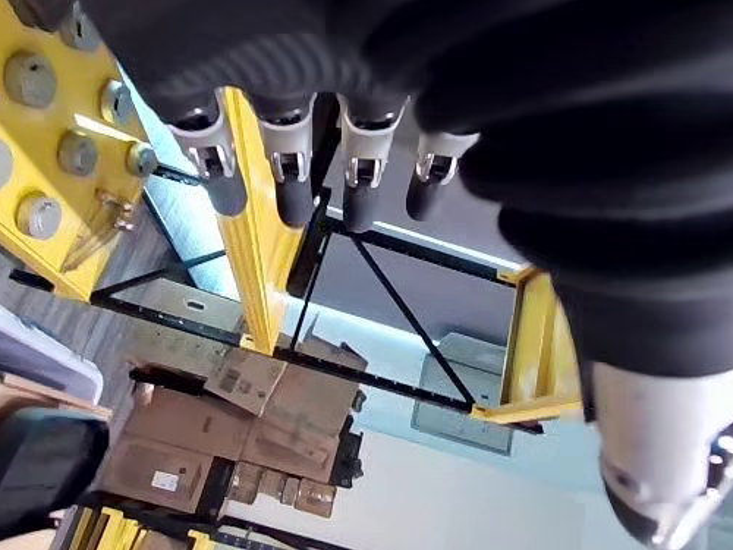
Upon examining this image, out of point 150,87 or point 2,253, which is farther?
point 2,253

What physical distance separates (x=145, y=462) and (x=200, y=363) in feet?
1.796

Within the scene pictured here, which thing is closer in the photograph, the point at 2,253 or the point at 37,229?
the point at 37,229

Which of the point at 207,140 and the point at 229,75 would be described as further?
the point at 207,140

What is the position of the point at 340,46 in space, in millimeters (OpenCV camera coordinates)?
(-4, -33, 69)

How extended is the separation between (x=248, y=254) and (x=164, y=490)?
170.8cm

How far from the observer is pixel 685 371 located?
65 mm

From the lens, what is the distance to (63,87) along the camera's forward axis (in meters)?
0.844

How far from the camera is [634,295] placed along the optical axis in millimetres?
60

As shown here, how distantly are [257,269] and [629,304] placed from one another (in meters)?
0.655

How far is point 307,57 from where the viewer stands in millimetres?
75

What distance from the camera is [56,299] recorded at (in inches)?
51.67

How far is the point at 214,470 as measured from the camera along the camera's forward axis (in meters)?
1.928

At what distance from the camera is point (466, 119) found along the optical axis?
0.063 meters

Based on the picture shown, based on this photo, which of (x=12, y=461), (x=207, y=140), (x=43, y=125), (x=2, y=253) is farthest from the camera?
(x=2, y=253)

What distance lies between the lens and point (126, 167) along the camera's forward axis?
111.7 centimetres

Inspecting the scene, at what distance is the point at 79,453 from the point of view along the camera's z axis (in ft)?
1.893

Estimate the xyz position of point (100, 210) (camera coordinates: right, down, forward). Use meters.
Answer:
(-0.624, -0.150, 1.059)

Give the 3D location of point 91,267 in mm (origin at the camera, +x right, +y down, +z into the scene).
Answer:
(-665, -18, 1079)

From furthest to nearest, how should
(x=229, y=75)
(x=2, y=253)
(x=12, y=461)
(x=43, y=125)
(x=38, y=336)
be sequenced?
(x=2, y=253), (x=43, y=125), (x=38, y=336), (x=12, y=461), (x=229, y=75)

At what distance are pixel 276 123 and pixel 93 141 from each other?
1011 mm

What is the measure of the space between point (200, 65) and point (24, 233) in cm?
97.9

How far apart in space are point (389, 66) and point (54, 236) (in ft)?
3.513
